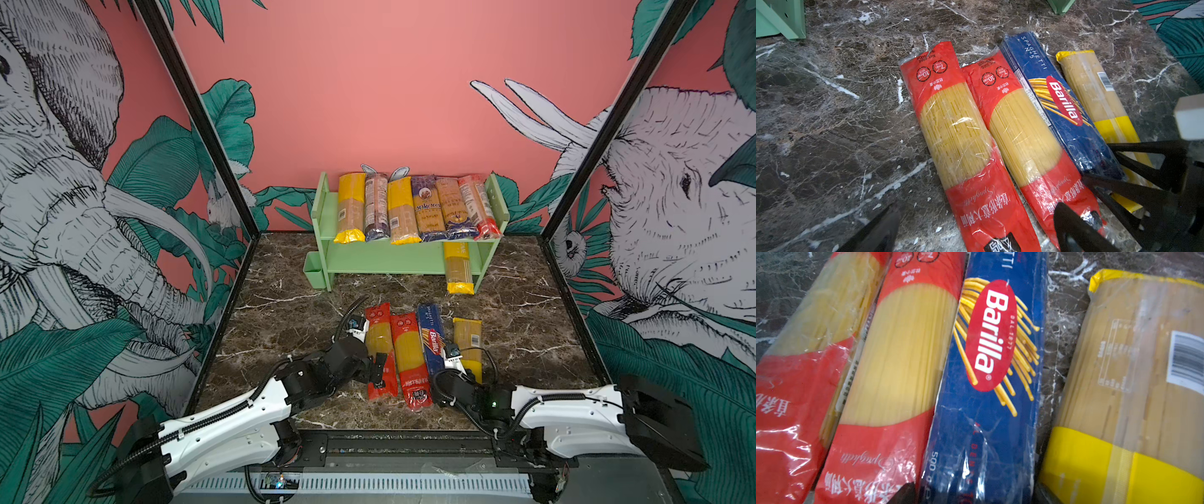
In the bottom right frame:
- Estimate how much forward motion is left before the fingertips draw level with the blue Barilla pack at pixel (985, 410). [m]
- Still 0.019 metres.
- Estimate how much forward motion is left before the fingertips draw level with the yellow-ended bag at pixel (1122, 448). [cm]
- The yellow-ended bag at pixel (1122, 448) is 1.0 centimetres ahead.
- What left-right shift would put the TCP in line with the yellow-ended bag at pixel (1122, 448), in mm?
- Around 87 millimetres right.
